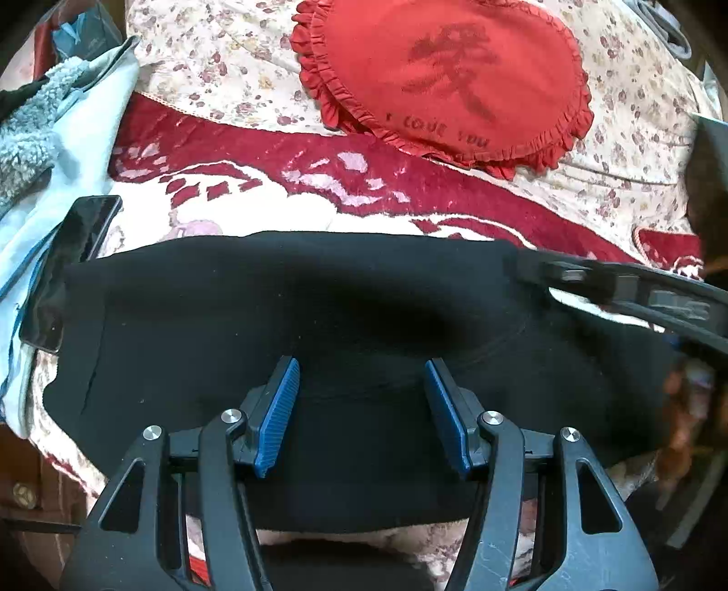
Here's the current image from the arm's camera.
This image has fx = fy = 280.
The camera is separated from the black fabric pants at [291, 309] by 0.13 m.
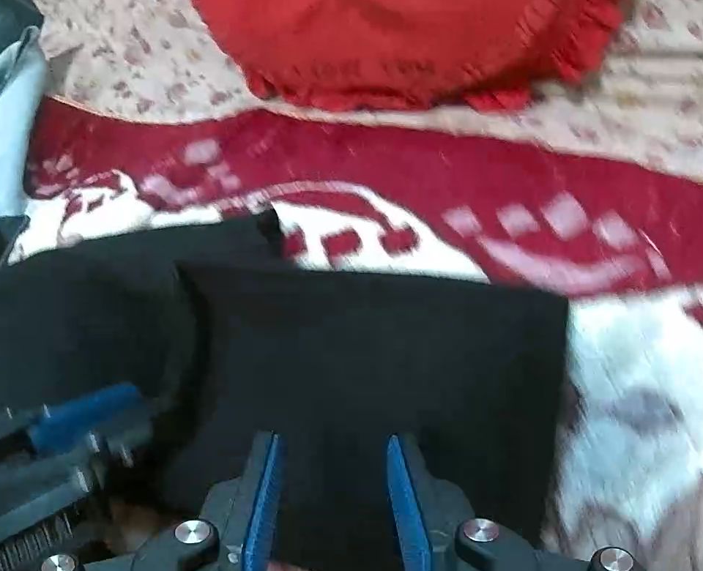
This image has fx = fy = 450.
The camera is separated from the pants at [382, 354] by 0.17 m.
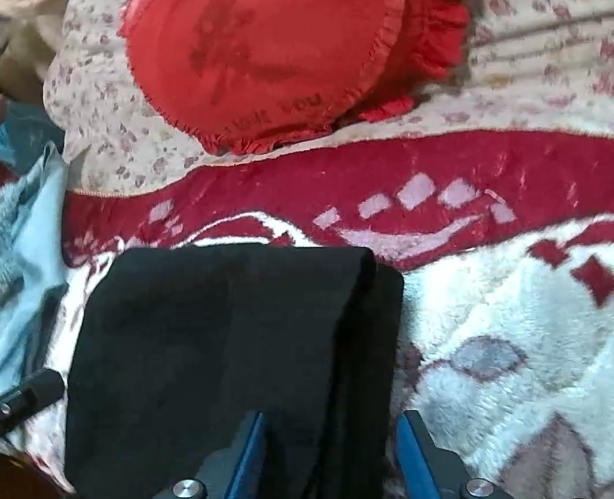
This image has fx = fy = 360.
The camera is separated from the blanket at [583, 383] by 0.10 m.
